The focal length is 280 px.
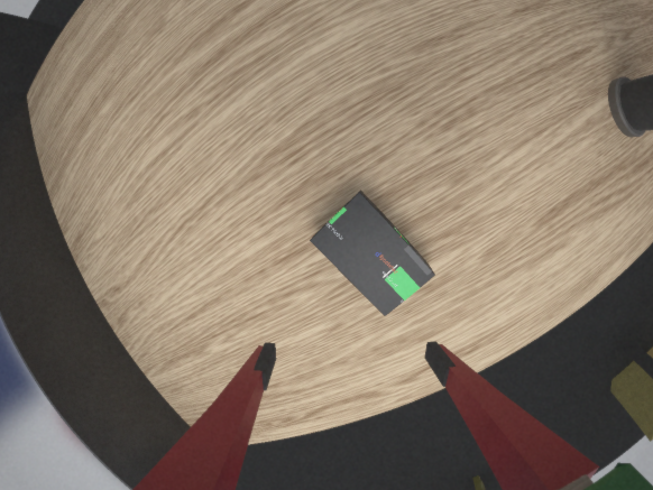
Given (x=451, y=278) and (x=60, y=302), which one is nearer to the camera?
(x=451, y=278)

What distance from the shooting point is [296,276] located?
1.110ft

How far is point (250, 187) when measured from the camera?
321 millimetres

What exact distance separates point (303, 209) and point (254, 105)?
0.455 feet

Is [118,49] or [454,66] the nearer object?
[454,66]

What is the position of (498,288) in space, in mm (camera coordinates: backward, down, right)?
(-303, 54, 216)

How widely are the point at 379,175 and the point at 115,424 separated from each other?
23.12 inches

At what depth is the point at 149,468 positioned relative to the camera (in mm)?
324

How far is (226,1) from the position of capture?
0.862ft

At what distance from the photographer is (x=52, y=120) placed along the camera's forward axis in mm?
347

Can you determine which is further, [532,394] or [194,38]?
[532,394]

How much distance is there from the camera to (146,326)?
40.8 centimetres

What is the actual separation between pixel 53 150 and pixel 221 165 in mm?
455

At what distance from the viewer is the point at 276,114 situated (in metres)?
0.30

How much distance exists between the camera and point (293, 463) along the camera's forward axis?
5.864 ft

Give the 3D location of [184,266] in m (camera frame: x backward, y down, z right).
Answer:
(-0.362, 0.030, -0.201)

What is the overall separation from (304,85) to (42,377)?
1.930ft
